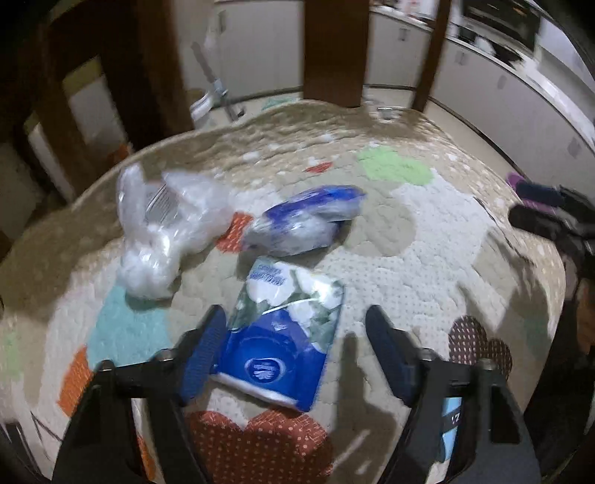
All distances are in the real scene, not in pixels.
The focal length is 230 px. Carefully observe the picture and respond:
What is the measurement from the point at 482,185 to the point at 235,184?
315 millimetres

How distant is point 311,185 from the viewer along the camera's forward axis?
0.693 ft

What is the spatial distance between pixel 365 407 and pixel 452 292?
0.364 feet

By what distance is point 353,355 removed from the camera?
127 mm

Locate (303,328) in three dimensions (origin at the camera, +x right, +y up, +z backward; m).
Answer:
(0.004, -0.038, -0.105)

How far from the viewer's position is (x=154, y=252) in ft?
0.42

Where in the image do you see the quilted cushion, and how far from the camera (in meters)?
(428, 261), 0.165 meters

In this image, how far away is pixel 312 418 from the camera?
105 millimetres

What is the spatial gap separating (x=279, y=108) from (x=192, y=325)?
0.700 feet

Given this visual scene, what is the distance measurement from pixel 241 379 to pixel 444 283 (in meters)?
0.16

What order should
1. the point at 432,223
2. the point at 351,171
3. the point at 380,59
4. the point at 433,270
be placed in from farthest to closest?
1. the point at 380,59
2. the point at 351,171
3. the point at 432,223
4. the point at 433,270

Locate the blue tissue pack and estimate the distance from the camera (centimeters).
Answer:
[283, 335], 10.3 centimeters

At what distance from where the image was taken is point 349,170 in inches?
8.93

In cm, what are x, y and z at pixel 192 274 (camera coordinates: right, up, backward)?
(-7.5, -1.9, -15.4)

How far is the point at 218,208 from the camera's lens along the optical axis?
5.99 inches

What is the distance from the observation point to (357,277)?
0.516 feet

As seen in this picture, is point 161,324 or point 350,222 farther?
point 350,222

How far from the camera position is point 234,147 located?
0.665 ft

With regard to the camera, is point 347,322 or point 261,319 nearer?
point 261,319
